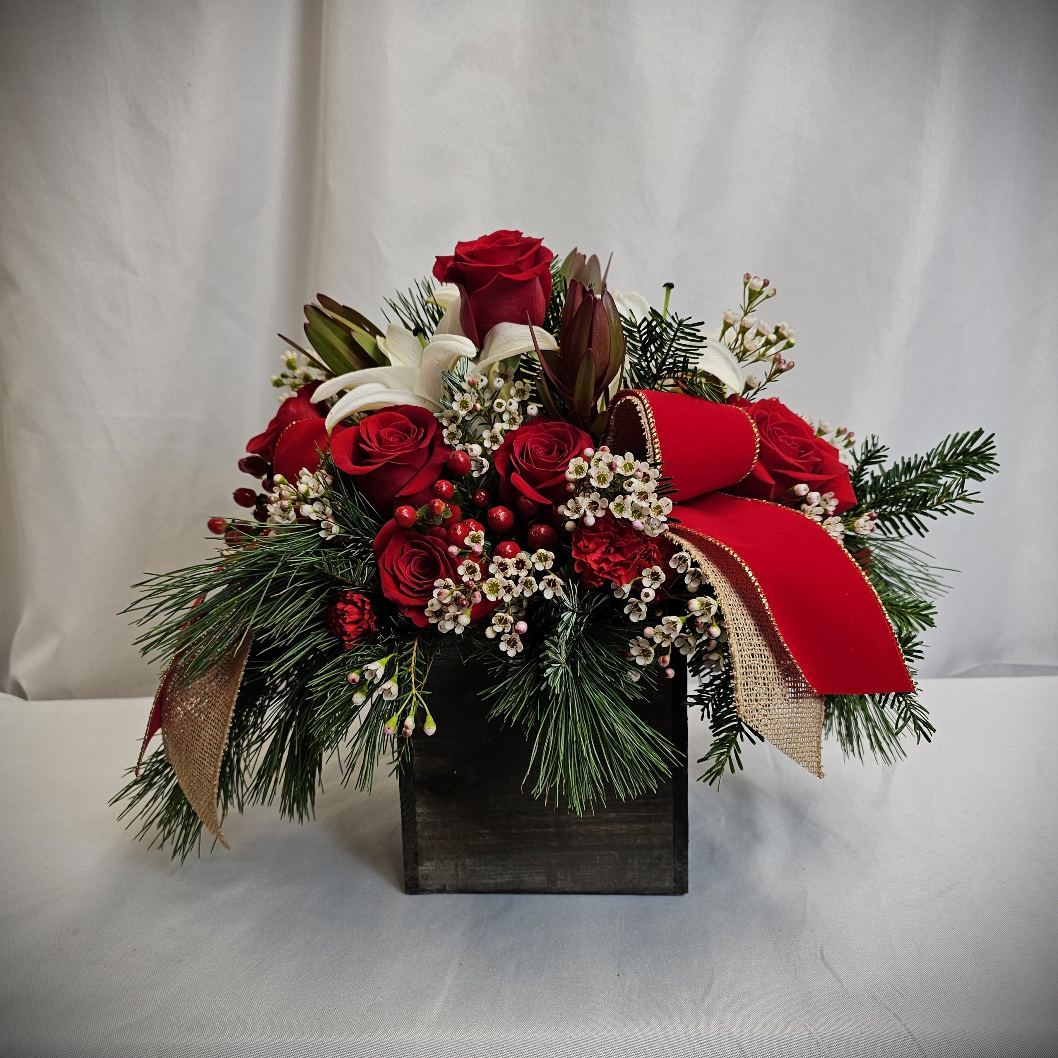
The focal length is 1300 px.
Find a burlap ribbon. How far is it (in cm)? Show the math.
Location: (763, 575)
Edges: (652, 390), (820, 775)
Apparent size = √((820 − 652)² + (775 − 390)²) = 420 px
True size ≈ 18.5 cm
Depth = focal length × true size ÷ apparent size = 1300 × 18.5 ÷ 420 = 57.3 cm
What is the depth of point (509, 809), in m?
0.638
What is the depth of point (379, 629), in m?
0.596
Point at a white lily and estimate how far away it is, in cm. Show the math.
Location: (424, 363)
Edges: (314, 399), (539, 327)
Apparent size = √((539 − 314)² + (399 − 327)²) = 236 px
True size ≈ 11.3 cm
Depth = focal length × true size ÷ apparent size = 1300 × 11.3 ÷ 236 = 62.2 cm
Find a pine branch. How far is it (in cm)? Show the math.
Location: (579, 703)
Edges: (541, 603), (619, 798)
Apparent size = √((619 − 541)² + (798 − 603)²) = 210 px
True size ≈ 9.4 cm
Depth = focal length × true size ÷ apparent size = 1300 × 9.4 ÷ 210 = 58.2 cm
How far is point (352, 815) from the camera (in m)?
0.730
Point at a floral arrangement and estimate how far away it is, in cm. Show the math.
Location: (541, 548)
Edges: (134, 611), (992, 472)
Apparent size = √((992 − 134)² + (611 − 472)²) = 869 px
True size ≈ 40.4 cm
Depth = focal length × true size ÷ apparent size = 1300 × 40.4 ÷ 869 = 60.4 cm
